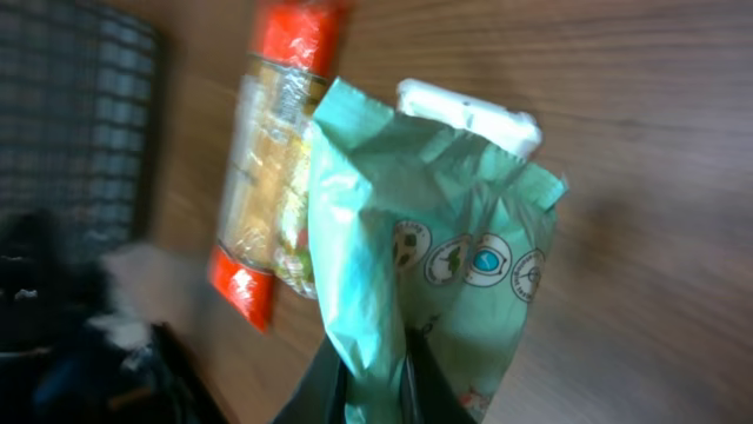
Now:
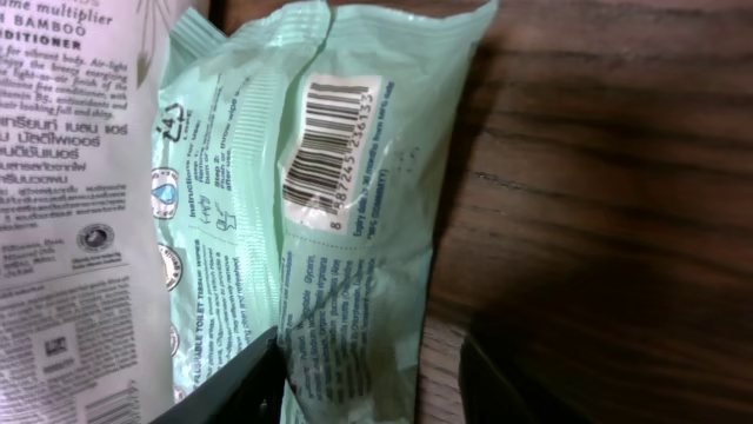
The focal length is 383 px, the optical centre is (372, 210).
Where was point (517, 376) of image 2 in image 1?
on the gripper
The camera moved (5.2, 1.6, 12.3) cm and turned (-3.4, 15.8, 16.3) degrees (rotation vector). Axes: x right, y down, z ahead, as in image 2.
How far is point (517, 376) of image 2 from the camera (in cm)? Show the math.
Match in image 1: it moves with the camera, so can't triangulate
Depth by eye ≈ 6.8 cm
